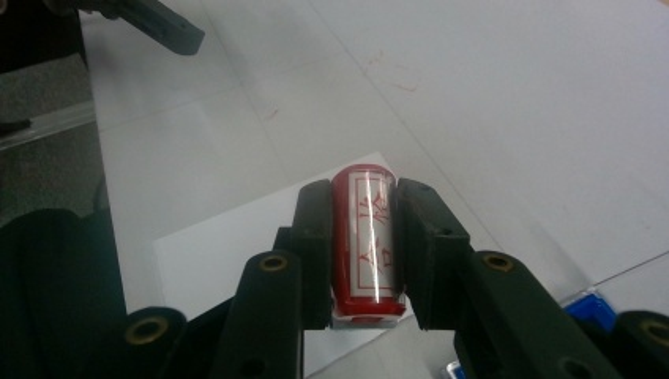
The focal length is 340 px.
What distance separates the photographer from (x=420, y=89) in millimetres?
264

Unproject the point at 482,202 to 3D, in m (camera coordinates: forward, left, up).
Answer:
(0.212, -0.092, -0.009)

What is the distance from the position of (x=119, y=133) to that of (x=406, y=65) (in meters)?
0.222

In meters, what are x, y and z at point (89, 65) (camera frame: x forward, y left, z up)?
(0.276, 0.199, 0.100)

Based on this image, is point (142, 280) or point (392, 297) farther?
point (142, 280)

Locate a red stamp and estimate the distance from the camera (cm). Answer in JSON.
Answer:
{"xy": [363, 229], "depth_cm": 9.0}

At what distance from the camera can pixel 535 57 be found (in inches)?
11.15

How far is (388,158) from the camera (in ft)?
0.752

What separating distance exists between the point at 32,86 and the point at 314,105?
4.632 ft

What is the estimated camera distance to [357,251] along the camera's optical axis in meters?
0.087

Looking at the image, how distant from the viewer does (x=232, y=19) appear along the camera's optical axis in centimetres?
30.7

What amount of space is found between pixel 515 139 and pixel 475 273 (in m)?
0.203

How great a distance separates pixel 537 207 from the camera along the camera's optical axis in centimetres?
21.0

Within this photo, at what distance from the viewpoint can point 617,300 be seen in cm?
18.1

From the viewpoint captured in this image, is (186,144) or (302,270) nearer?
(302,270)

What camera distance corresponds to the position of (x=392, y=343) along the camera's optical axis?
169mm

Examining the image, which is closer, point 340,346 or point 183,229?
point 340,346

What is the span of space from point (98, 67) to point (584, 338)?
1.120 ft
